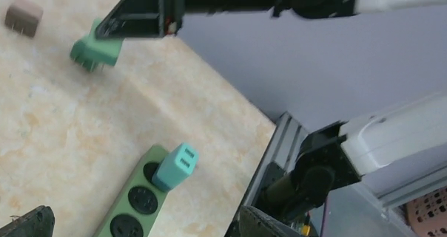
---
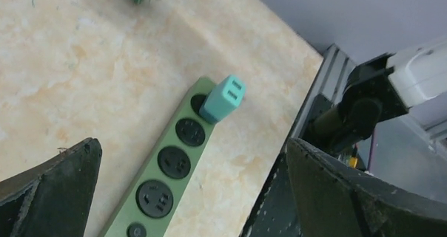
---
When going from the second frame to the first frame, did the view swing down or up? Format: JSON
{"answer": "up"}
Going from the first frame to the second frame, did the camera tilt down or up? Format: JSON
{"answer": "down"}
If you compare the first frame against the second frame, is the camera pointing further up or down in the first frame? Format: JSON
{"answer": "up"}
